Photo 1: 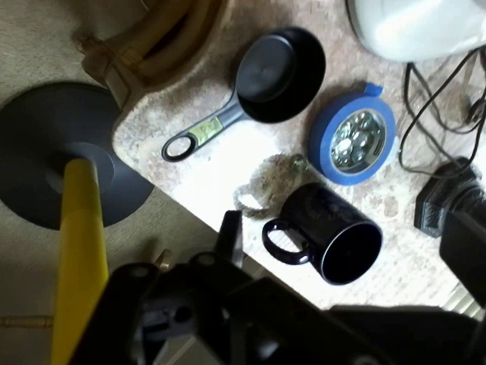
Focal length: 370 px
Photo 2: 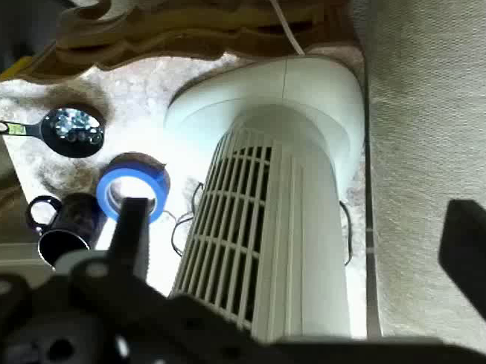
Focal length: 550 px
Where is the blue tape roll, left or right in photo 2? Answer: left
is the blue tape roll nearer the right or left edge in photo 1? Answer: right
